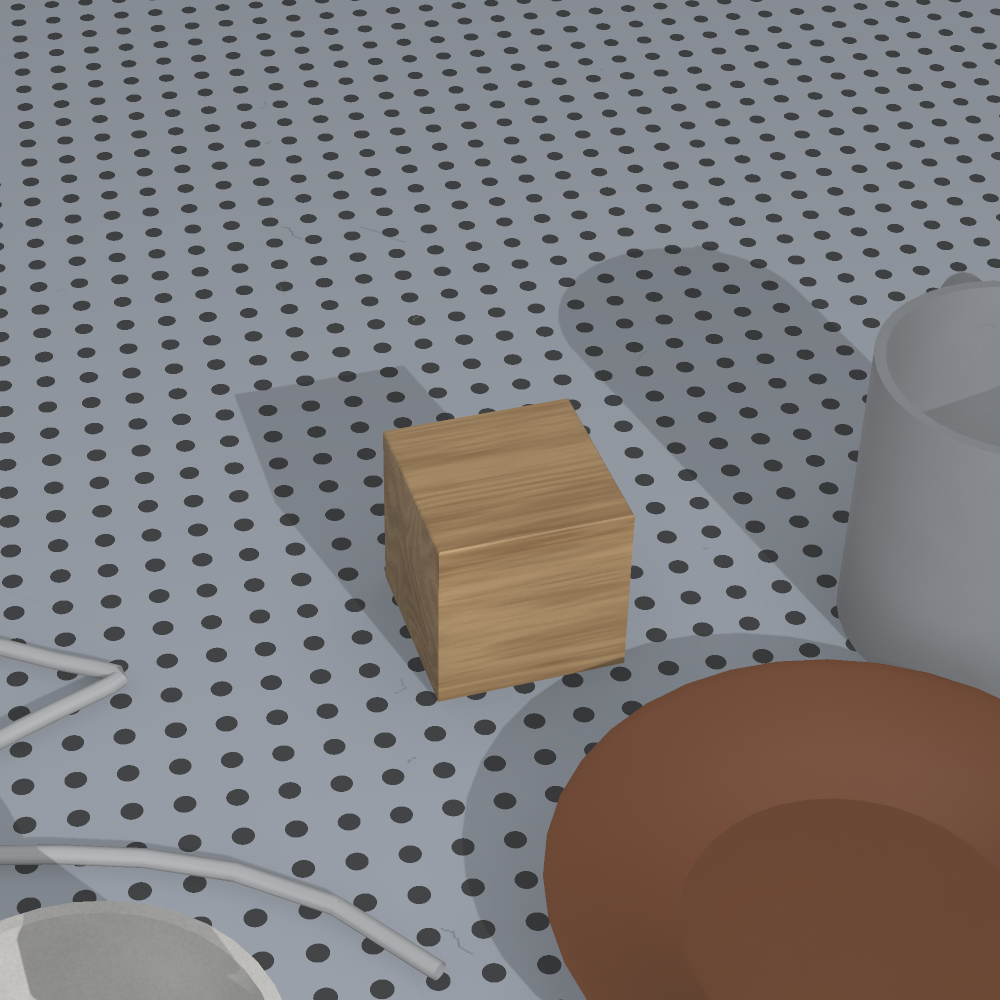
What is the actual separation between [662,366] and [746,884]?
0.718 feet

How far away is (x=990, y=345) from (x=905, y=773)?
0.124 m

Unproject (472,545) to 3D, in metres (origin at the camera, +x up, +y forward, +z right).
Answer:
(-0.011, 0.573, -0.007)

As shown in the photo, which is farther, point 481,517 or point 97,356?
point 97,356

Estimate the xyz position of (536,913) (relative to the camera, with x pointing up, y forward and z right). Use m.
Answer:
(-0.100, 0.549, 0.009)

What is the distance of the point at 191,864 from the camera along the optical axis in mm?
553

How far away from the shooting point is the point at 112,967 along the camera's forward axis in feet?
1.481

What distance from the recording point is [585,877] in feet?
1.758

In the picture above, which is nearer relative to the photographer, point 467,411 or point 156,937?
point 156,937

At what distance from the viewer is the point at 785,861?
558 mm

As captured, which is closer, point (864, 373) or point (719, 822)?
point (719, 822)

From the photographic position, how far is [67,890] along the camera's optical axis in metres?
0.552

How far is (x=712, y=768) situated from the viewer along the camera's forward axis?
22.52 inches

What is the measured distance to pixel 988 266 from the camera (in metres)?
0.771

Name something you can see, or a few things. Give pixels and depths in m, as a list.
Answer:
- mug [930, 491]: 0.570 m

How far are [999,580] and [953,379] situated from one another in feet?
0.242

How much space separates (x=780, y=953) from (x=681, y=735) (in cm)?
6.4

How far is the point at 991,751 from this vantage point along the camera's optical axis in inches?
22.54
